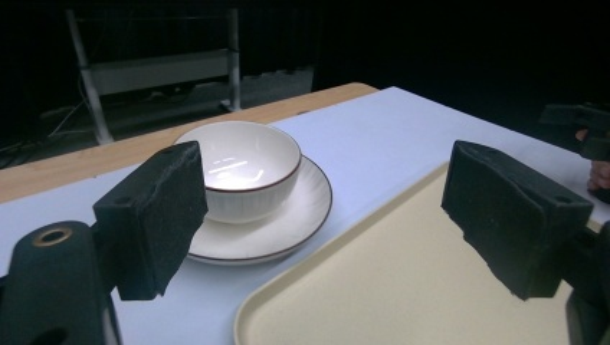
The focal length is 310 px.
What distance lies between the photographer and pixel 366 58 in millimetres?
1251

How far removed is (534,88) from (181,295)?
0.944m

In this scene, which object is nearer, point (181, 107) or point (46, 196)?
point (46, 196)

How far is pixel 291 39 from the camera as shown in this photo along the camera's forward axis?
8.362ft

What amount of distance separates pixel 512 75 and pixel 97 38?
1.803 m

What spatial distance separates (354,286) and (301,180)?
135 mm

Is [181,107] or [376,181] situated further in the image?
[181,107]

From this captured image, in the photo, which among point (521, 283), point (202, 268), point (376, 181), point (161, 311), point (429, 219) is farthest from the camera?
point (376, 181)

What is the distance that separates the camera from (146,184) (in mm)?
66

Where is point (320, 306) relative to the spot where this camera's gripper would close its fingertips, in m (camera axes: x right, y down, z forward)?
(0.007, 0.108, 0.132)

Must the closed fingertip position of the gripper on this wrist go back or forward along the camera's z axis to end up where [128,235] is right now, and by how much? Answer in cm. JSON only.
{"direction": "back", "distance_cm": 4.8}

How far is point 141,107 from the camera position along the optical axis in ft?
6.514

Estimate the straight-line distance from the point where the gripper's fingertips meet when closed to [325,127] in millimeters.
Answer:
403

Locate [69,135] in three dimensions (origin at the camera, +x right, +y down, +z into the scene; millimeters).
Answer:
(-1232, -194, 1621)

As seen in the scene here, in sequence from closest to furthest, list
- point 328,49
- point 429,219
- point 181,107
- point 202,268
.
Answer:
point 202,268, point 429,219, point 328,49, point 181,107

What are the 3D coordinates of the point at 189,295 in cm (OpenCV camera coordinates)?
(-8.9, 9.4, 23.8)

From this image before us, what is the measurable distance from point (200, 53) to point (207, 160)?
5.441ft

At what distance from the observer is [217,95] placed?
225.7cm

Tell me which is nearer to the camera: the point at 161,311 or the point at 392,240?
the point at 161,311

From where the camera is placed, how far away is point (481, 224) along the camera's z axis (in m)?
0.089

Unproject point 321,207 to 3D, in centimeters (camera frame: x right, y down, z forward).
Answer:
(1.6, 3.4, 30.5)

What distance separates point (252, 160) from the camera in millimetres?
325

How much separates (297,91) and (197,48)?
2.688 ft

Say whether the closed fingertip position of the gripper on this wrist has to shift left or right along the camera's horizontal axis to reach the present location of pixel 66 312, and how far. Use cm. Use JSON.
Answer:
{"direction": "left", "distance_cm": 3.8}

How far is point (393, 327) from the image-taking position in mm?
233

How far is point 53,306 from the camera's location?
1.76 inches

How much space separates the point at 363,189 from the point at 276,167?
0.395 feet
